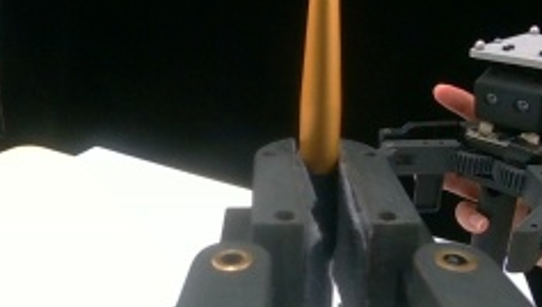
the point at (33, 79) depth value: 4.7 ft
the point at (222, 156) observed depth: 4.4 ft
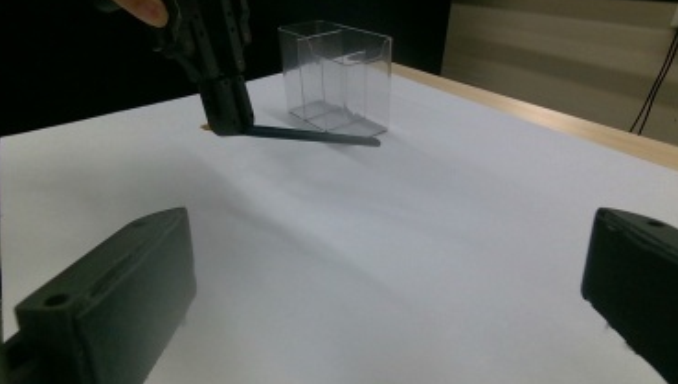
the point at (384, 282) depth value: 0.9 ft
the point at (397, 315) observed depth: 0.8 ft
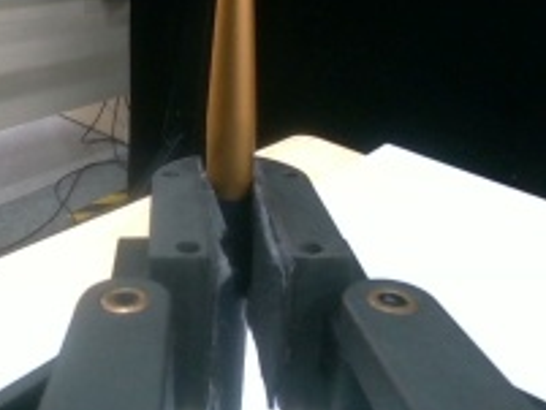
the point at (47, 99) depth value: 5.5 ft
the point at (66, 153) observed depth: 6.5 ft
